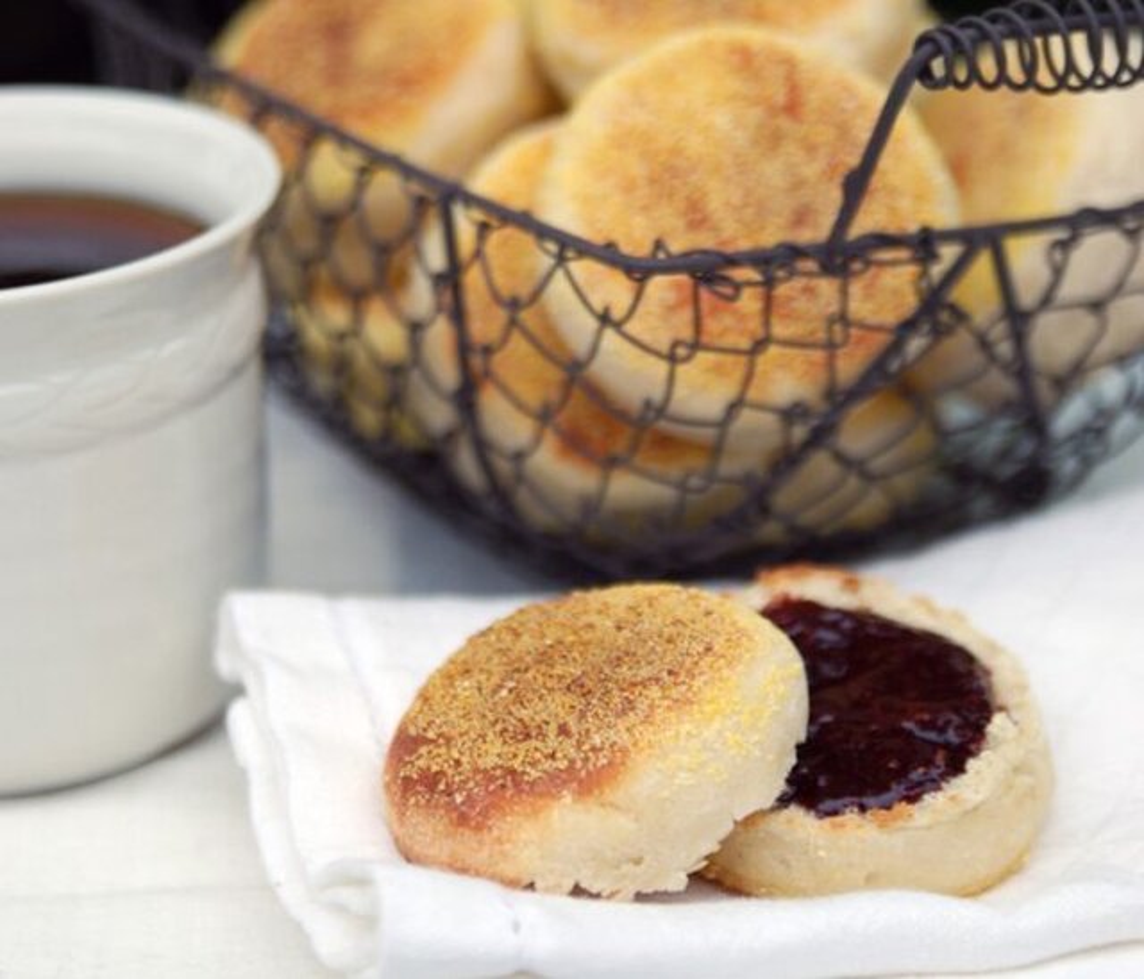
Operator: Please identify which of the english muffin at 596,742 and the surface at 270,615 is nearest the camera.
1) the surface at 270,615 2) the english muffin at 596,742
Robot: 2
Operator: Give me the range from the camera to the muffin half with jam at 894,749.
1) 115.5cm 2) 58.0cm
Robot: 2
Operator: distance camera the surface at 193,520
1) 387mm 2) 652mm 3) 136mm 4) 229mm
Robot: 2
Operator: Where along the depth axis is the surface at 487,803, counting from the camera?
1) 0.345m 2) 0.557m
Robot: 2
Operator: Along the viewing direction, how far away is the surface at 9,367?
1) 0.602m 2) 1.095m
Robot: 1
